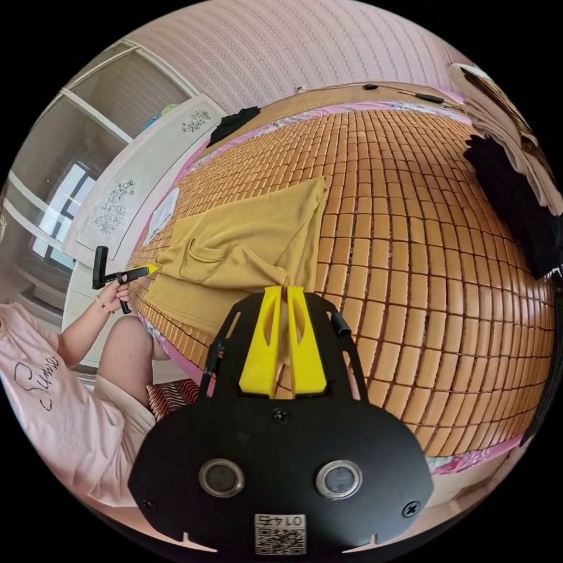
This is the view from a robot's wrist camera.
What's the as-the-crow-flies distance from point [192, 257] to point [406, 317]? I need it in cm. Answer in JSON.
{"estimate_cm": 36.5}

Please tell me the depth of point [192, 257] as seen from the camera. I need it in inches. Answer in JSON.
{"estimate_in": 12.0}

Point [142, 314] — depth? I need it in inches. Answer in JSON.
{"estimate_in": 15.4}

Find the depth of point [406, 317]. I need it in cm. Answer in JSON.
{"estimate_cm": 13.6}

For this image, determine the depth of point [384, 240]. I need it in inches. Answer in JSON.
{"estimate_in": 6.7}

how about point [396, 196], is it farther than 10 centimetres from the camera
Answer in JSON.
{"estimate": true}

